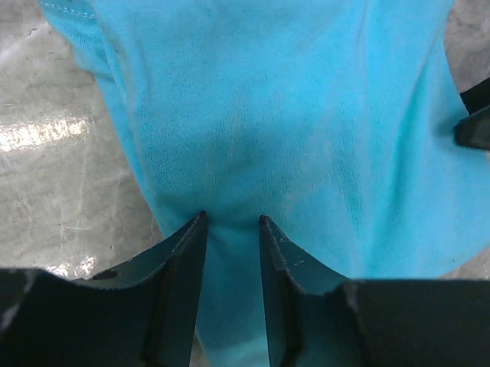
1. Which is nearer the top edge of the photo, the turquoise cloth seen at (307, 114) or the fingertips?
the turquoise cloth seen at (307, 114)
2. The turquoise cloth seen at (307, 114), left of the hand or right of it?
right
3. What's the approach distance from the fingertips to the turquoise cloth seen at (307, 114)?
4.1 cm
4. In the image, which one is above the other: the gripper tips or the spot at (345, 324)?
the gripper tips
